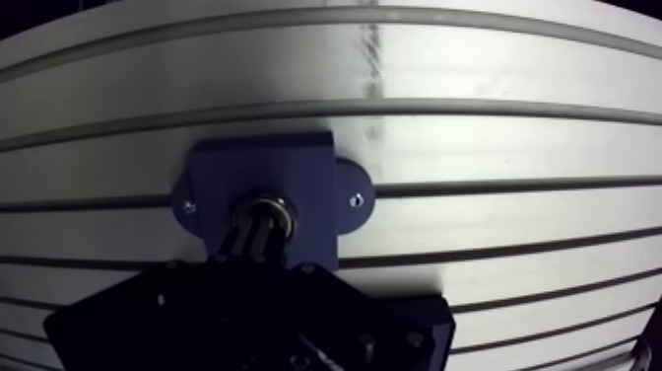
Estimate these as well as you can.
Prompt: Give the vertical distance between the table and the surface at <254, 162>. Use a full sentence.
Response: Measured up from the table, the surface at <254, 162> is at 2.3 cm.

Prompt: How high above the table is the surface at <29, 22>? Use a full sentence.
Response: Relative to the table, the height of the surface at <29, 22> is 0.0 cm.

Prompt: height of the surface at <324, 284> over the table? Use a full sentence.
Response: Relative to the table, the height of the surface at <324, 284> is 10.3 cm.

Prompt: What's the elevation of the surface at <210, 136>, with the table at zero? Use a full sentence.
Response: Relative to the table, the height of the surface at <210, 136> is 0.0 cm.

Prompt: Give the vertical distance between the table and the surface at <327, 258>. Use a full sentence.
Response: Relative to the table, the height of the surface at <327, 258> is 2.5 cm.

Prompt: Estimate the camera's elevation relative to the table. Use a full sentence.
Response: The camera is 19.9 cm above the table.

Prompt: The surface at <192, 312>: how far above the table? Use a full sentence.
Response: Relative to the table, the height of the surface at <192, 312> is 12.3 cm.

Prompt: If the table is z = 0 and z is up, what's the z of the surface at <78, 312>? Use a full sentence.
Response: Measured up from the table, the surface at <78, 312> is at 12.4 cm.

